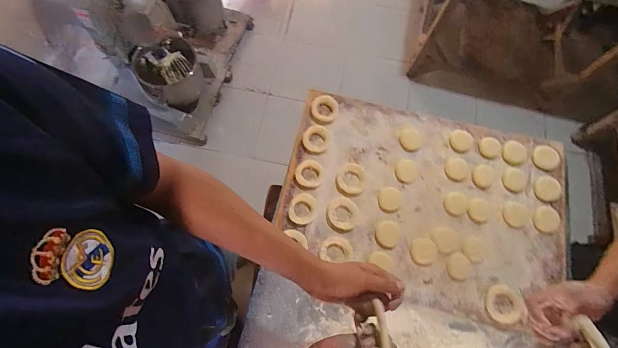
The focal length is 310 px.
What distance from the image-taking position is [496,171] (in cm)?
70.5

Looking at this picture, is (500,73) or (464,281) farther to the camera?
(500,73)

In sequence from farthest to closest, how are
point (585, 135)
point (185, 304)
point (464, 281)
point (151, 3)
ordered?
point (585, 135), point (151, 3), point (464, 281), point (185, 304)

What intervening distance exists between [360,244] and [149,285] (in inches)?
16.31

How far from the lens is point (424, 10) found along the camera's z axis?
6.150 ft

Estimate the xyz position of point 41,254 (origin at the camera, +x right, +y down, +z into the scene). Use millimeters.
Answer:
(-184, 55, 213)

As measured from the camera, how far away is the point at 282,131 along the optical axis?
1685 millimetres

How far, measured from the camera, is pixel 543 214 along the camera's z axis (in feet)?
2.20

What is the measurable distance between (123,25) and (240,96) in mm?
770

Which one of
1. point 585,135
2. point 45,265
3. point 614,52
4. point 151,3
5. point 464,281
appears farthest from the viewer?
point 585,135

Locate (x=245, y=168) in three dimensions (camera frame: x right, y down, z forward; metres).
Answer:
(-0.337, -0.028, 1.658)

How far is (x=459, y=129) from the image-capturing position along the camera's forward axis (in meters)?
0.74

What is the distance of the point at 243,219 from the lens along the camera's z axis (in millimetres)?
449

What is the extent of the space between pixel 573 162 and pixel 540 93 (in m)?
0.45

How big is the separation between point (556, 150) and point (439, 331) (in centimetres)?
50.4

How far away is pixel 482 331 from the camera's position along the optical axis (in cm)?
61.6

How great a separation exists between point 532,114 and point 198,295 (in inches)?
81.36

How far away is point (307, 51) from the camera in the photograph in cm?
180.9

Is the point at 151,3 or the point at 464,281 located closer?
the point at 464,281

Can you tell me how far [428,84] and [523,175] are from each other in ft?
4.33

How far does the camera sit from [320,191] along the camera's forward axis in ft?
2.21

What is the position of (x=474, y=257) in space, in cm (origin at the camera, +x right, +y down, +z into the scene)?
(34.3, 17.4, 64.6)

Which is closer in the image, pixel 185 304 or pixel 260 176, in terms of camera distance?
pixel 185 304
